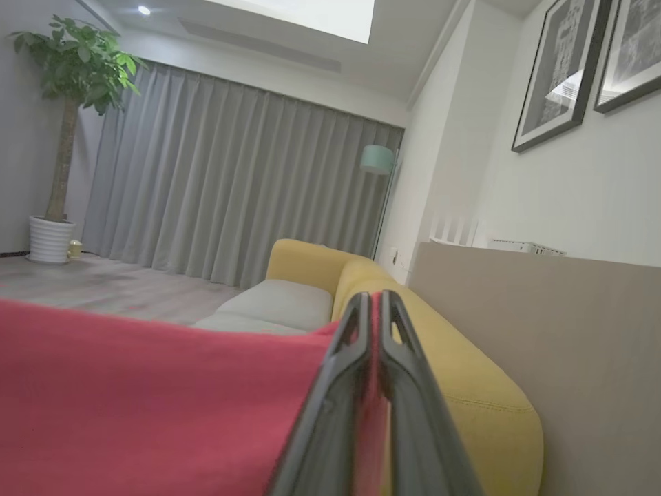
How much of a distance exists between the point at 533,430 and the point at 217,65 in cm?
410.9

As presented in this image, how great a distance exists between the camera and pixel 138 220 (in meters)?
3.80

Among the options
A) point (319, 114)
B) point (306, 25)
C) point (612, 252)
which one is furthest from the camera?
point (319, 114)

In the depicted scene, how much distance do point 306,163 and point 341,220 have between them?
69.9cm

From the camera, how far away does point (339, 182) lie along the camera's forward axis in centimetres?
374.1

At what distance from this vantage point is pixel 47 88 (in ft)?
9.74

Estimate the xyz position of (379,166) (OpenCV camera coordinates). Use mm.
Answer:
(446, -739, 3122)

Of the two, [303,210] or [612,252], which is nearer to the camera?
[612,252]

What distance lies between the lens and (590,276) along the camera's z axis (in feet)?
1.61

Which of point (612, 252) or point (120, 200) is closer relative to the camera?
point (612, 252)

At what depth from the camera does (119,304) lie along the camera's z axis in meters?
2.46

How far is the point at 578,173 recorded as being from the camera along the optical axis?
0.99 meters

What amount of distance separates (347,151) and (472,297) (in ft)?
10.01

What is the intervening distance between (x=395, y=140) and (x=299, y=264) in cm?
182.4

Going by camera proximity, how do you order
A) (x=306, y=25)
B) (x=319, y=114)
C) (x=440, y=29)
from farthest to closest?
(x=319, y=114)
(x=306, y=25)
(x=440, y=29)

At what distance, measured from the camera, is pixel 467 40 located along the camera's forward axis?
1755 mm

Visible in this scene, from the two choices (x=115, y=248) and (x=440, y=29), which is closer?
(x=440, y=29)

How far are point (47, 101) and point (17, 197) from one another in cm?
82.2

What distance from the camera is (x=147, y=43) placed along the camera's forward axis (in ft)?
12.16

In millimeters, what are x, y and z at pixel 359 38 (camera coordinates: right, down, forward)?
(237, -1679, 2838)

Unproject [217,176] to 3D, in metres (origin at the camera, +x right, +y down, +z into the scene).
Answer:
(-1.167, -0.742, 3.775)

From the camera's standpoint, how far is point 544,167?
3.939ft

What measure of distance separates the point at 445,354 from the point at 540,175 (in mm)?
1006
